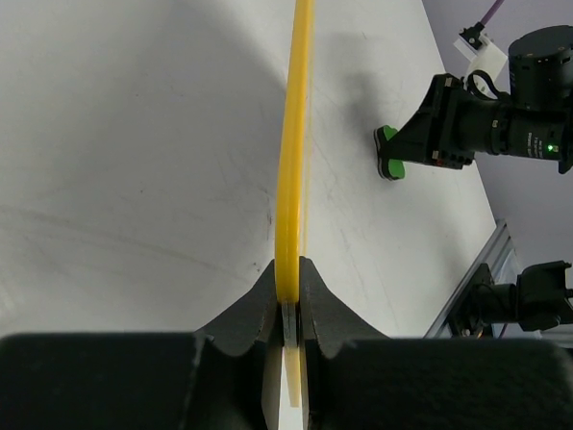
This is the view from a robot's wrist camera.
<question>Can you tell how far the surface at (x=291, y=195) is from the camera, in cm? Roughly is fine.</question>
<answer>~10 cm</answer>
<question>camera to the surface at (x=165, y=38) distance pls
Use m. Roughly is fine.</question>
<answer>~0.31 m</answer>
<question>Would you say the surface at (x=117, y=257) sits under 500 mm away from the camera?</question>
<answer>yes</answer>
